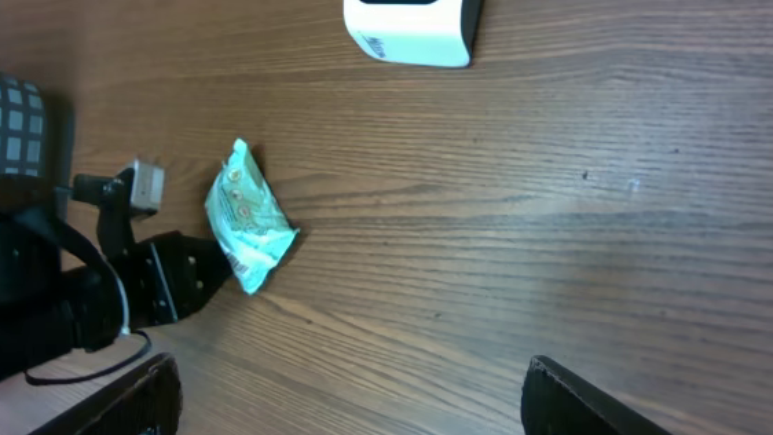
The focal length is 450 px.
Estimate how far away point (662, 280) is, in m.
0.277
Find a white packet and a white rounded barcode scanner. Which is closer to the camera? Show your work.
White packet: pixel (253, 233), depth ≈ 41.1 cm
White rounded barcode scanner: pixel (413, 8), depth ≈ 29.5 cm
Depths: 29.5 < 41.1
Closer: white rounded barcode scanner
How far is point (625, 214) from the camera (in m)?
0.287
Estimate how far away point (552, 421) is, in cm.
8.0
